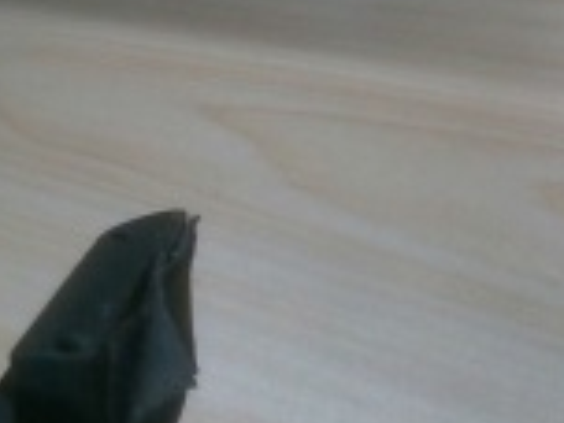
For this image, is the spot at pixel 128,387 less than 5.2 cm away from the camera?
No.
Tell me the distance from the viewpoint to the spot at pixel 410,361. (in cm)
15.4 cm.
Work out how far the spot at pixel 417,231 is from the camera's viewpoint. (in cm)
16.9 cm.
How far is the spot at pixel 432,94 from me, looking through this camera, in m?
0.189 m.
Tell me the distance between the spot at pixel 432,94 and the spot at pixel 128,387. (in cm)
13.2 cm.
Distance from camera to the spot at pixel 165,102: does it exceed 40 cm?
No.
